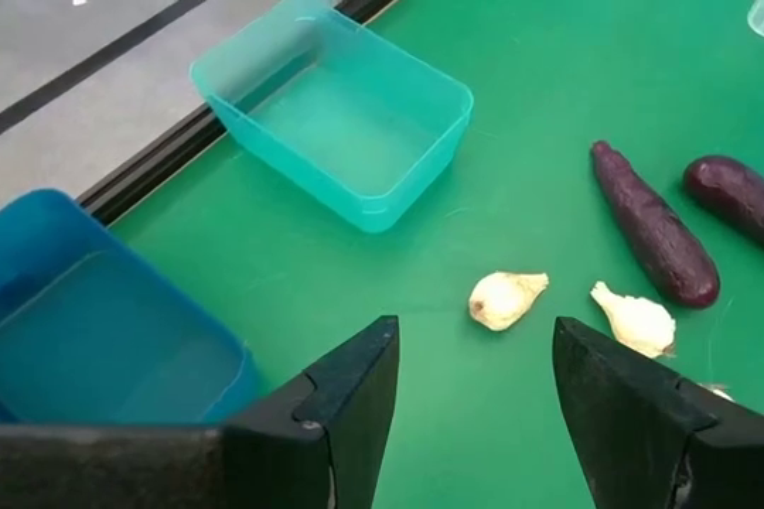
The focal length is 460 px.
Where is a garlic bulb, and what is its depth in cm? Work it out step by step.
Location: (504, 296)
Opposite edges: (478, 320), (524, 274)
Size in pixels = √((524 - 478)² + (320 - 274)²) = 65 px
Real size ≈ 4.7 cm
Depth = focal length · real size / size in pixels = 460 · 4.7 / 65 = 33.3 cm
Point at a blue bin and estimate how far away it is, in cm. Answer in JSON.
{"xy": [105, 352], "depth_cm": 29.7}
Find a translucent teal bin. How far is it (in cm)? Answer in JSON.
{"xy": [327, 101], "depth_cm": 40.4}
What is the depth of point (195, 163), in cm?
36.7
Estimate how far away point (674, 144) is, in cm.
42.2
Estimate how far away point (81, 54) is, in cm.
139.7
